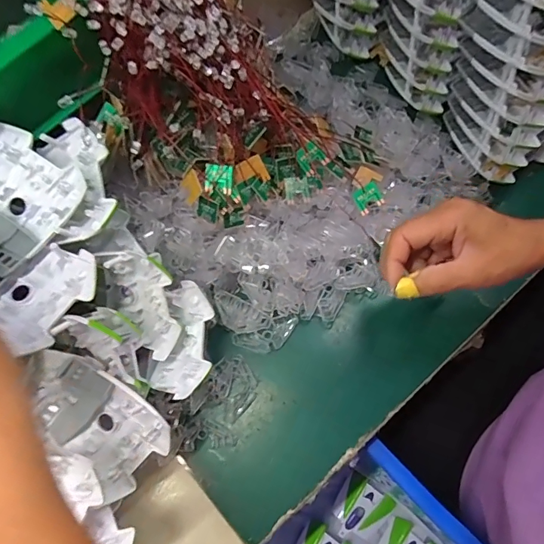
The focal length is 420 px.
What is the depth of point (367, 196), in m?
0.400
